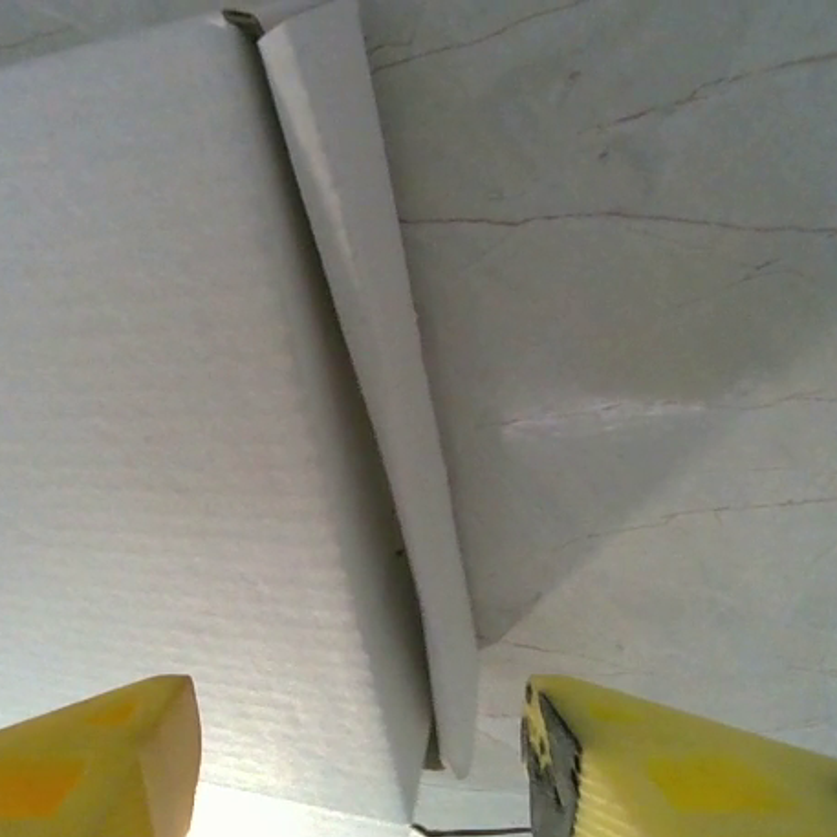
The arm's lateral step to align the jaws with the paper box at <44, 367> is 47 mm to the left.
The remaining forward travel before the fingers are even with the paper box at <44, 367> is 34 mm.
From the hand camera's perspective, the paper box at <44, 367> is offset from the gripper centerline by 35 mm up.
